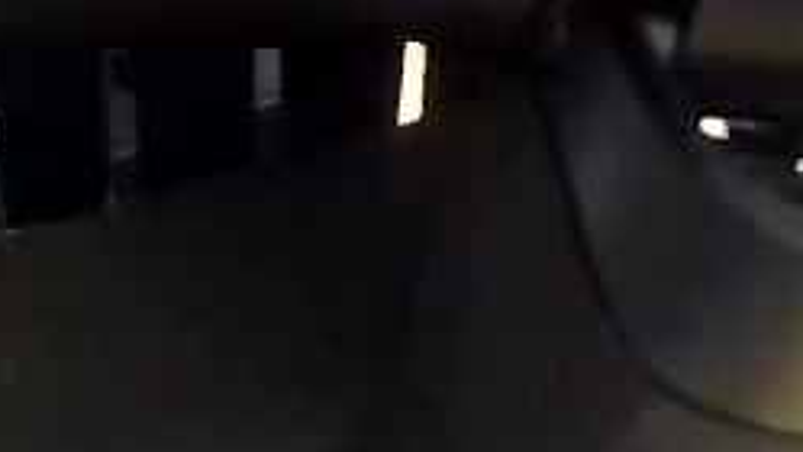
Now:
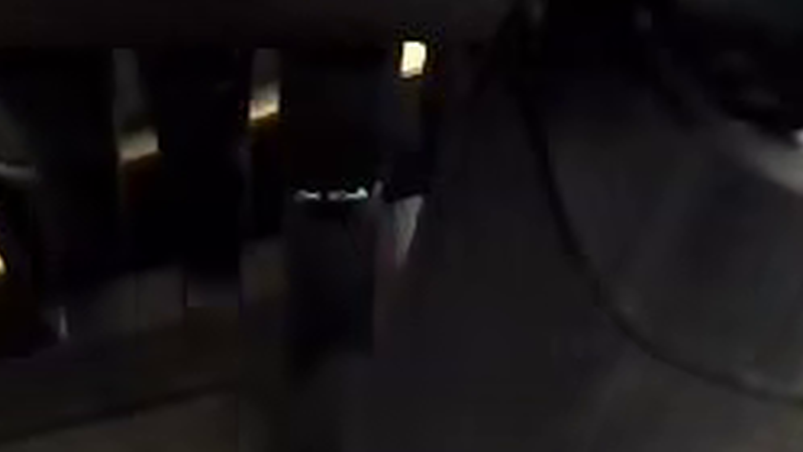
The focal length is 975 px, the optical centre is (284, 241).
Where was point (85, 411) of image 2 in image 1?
moved
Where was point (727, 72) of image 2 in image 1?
on the gripper
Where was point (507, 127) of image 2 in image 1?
on the gripper
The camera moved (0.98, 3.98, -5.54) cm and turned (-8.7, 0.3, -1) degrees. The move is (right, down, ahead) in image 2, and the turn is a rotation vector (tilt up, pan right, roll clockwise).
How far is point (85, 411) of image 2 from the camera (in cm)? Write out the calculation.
In image 1: it moved, so can't triangulate
Depth by eye ≈ 11.6 cm
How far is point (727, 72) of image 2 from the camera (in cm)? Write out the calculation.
In image 1: it moves with the camera, so can't triangulate
Depth by eye ≈ 5.7 cm
